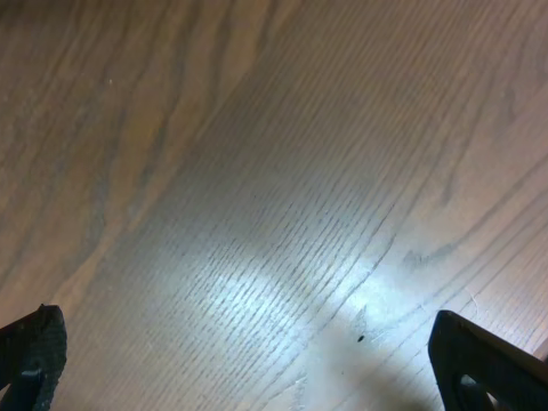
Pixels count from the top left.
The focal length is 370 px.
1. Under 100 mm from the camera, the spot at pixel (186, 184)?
no
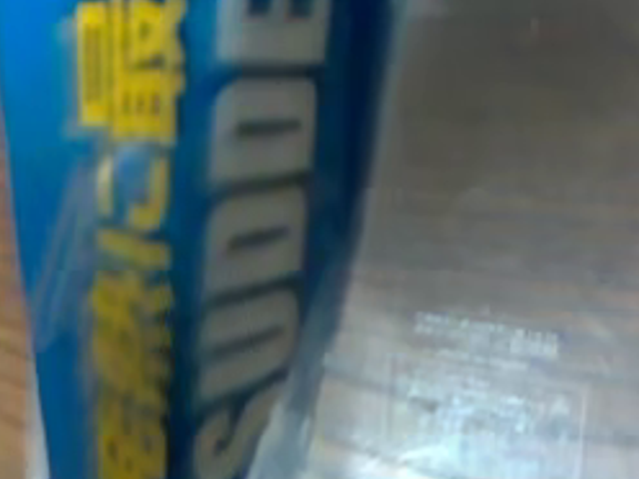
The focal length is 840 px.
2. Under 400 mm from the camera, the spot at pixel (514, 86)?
yes
